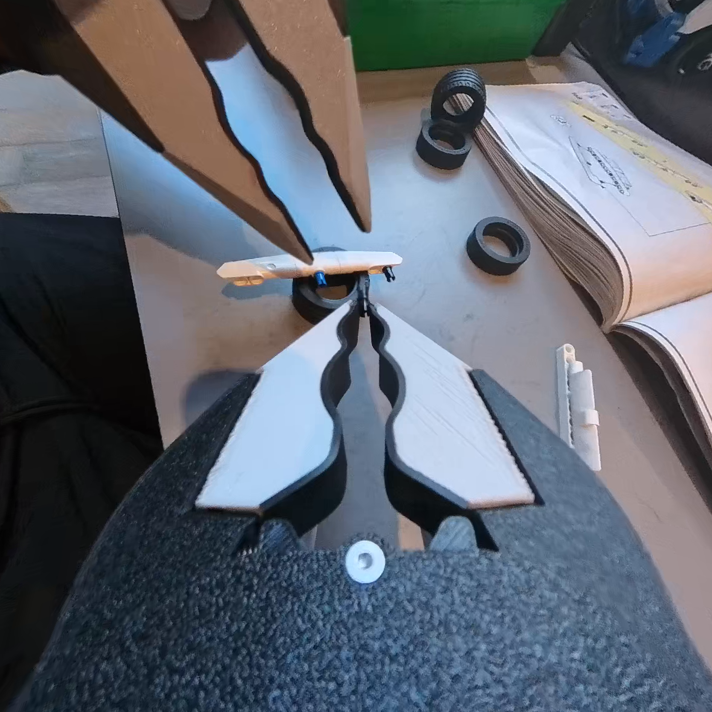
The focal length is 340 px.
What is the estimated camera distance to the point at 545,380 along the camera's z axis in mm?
212

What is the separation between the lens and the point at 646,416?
214mm

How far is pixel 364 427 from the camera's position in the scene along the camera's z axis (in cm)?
18.4

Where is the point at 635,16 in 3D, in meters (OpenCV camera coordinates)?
(0.289, -0.350, 0.328)

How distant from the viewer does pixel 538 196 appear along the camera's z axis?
0.250 metres

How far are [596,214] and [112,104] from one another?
269 millimetres

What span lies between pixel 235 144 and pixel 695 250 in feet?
0.987

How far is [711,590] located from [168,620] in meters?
0.265

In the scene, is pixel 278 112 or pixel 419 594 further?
pixel 278 112

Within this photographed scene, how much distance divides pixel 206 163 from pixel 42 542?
25.1 cm

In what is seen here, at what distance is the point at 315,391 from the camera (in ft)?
0.297

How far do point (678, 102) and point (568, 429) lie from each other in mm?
374

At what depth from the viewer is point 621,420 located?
210 mm

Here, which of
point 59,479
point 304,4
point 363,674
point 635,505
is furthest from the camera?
point 59,479

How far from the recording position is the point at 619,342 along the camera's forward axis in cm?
23.2

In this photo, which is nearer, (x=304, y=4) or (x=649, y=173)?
(x=304, y=4)

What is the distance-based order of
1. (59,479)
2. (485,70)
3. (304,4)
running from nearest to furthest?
(304,4)
(59,479)
(485,70)

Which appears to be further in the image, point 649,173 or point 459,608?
point 649,173

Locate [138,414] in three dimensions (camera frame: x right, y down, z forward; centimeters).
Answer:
(-18.6, 4.9, 30.6)

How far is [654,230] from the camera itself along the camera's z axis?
226mm

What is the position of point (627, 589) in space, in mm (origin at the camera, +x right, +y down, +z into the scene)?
(41, 35, 52)

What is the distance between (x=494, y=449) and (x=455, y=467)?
0.034 feet

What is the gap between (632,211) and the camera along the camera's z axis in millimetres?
232
